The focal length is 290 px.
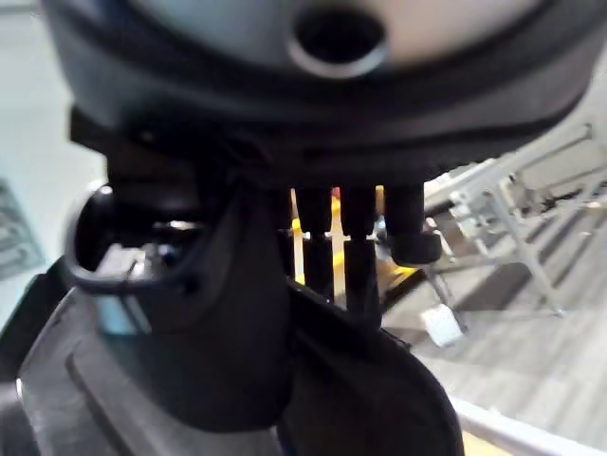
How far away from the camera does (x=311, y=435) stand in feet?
0.21

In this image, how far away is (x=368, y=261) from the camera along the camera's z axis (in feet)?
0.42

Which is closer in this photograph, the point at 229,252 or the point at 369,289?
the point at 229,252

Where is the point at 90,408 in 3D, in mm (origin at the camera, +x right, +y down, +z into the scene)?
(-61, 49, 79)

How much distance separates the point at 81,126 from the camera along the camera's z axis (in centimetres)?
5.3

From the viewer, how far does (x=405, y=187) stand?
0.11 meters

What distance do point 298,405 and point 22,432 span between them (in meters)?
0.10

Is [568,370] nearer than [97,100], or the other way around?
[97,100]

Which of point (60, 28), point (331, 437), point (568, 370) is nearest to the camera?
point (60, 28)

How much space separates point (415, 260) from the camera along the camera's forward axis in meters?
0.12

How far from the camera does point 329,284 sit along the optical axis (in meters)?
0.13

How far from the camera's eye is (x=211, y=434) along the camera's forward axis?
6.4 cm

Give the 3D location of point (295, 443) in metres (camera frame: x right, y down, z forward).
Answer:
(-0.003, 0.048, 0.065)

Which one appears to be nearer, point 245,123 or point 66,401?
point 245,123

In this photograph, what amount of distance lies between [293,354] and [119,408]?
41 mm

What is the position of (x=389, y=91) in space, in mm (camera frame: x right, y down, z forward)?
(13, -23, 47)

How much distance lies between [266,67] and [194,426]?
0.07 meters

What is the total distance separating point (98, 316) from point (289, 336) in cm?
3.9

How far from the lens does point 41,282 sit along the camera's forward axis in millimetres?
118

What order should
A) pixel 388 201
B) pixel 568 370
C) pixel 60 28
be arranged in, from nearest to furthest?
1. pixel 60 28
2. pixel 388 201
3. pixel 568 370

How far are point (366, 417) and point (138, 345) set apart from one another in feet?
0.17

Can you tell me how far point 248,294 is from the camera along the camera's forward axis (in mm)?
57
